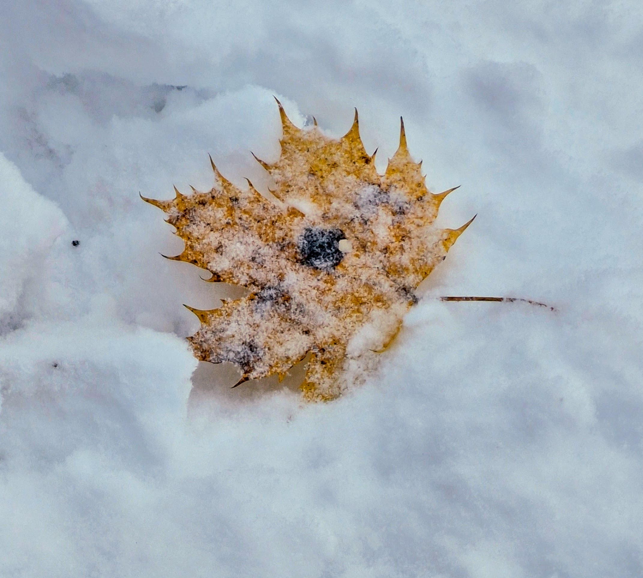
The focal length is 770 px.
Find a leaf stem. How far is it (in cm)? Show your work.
Location: (497, 300)
Opposite edges: (440, 297), (557, 310)
Size in the image = √((557 − 440)² + (310 − 297)²) = 118 px
True size ≈ 4.6 cm
Depth = focal length × true size / size in the image = 770 × 4.6 / 118 = 30.0 cm
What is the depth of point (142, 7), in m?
0.30
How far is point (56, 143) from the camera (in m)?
0.32
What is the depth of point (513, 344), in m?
0.30
